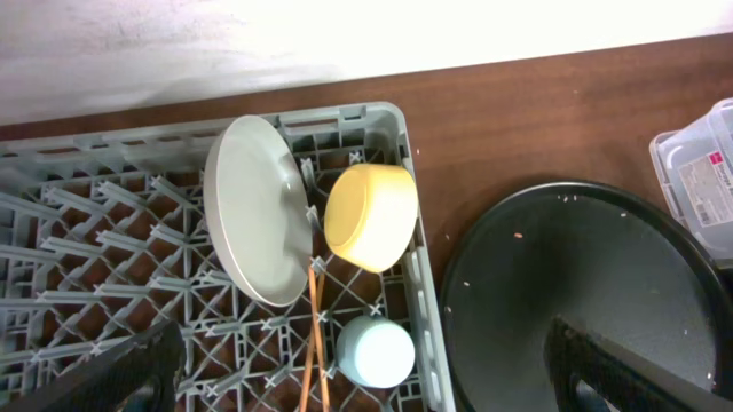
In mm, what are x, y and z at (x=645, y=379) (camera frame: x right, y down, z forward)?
(48, 30, 63)

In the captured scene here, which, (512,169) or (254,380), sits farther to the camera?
(512,169)

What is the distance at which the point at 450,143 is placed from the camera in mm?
513

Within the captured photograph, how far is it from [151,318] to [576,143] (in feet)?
1.951

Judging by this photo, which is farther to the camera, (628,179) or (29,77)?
(628,179)

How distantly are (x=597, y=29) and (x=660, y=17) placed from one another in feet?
0.291

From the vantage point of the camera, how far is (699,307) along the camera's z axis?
0.457 m

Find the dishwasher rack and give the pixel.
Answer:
(103, 229)

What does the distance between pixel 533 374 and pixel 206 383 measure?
373mm

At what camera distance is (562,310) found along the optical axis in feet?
1.487

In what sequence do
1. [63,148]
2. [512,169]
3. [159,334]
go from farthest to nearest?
[512,169], [63,148], [159,334]

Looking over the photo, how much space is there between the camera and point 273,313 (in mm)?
434

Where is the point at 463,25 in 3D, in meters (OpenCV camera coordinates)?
(0.121, -0.229, 0.466)

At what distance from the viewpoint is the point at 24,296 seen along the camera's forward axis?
1.425 feet

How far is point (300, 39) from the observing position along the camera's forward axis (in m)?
0.445

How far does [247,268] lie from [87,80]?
33.4cm

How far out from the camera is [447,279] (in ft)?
1.488

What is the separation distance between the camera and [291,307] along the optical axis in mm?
436
